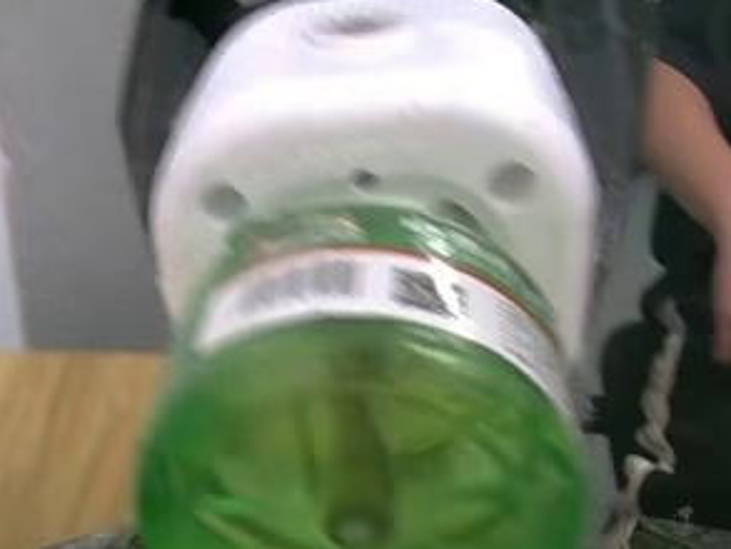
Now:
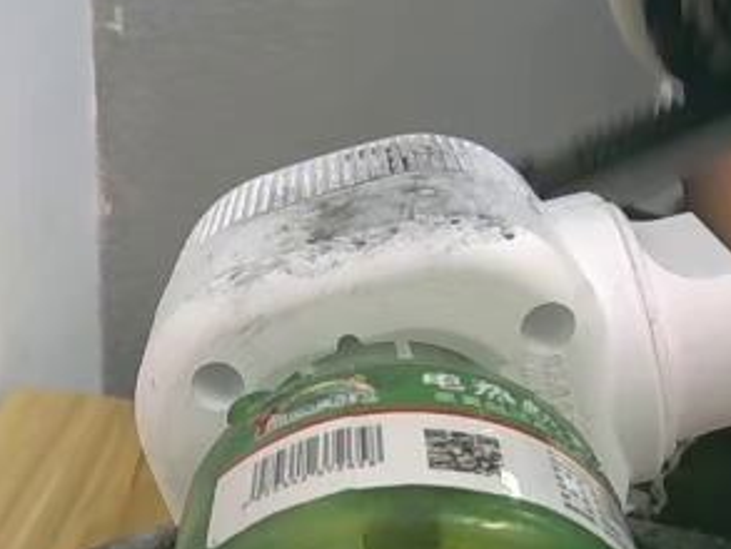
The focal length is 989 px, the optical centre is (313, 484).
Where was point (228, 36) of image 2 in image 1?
out of view
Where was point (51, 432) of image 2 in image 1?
out of view
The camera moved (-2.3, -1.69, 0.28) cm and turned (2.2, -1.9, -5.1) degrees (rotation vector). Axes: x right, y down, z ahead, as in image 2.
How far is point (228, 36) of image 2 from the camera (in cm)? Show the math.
In image 1: out of view, so can't triangulate
Depth by eye: about 61.9 cm
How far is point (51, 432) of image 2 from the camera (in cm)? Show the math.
In image 1: out of view, so can't triangulate
Depth by eye: about 50.4 cm
